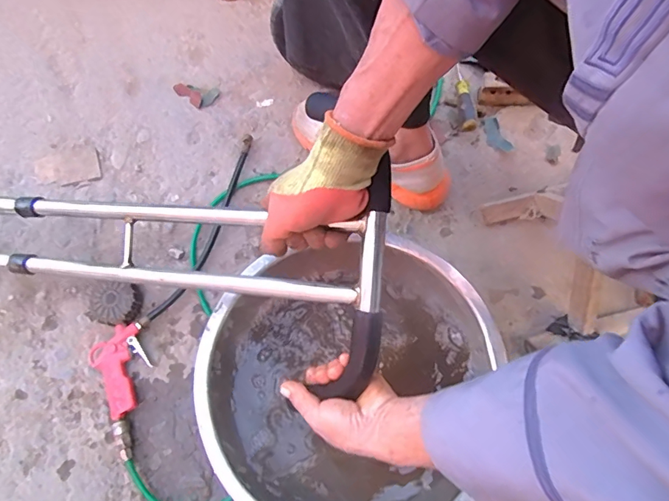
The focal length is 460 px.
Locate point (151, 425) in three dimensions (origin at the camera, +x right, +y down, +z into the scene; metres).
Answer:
(-0.254, 0.243, 0.630)

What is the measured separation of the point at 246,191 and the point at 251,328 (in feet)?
0.776

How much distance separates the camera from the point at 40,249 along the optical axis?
71.1 cm

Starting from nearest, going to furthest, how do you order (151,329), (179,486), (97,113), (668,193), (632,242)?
(668,193) → (632,242) → (179,486) → (151,329) → (97,113)

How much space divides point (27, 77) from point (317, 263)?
0.654m

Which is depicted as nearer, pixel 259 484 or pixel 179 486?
pixel 259 484

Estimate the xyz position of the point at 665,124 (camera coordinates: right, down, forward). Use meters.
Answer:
(0.154, -0.059, 0.221)

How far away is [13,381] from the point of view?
65.1 cm

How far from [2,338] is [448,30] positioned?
0.728 meters

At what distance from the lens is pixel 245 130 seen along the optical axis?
2.606 ft

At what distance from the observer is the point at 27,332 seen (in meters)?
0.674

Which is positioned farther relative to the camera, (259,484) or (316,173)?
(259,484)

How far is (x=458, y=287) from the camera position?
1.965 ft

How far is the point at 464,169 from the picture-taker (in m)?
0.771

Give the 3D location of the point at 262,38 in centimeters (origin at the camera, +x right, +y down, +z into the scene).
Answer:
(-13.5, -39.9, 86.0)

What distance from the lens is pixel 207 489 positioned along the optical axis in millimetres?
608

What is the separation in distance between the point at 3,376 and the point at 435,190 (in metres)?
0.690

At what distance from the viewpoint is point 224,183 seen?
76.0 centimetres

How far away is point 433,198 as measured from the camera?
0.712m

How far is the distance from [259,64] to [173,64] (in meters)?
0.158

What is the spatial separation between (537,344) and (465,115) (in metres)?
0.379

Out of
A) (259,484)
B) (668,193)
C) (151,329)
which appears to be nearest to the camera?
(668,193)

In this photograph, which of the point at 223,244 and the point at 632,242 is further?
the point at 223,244
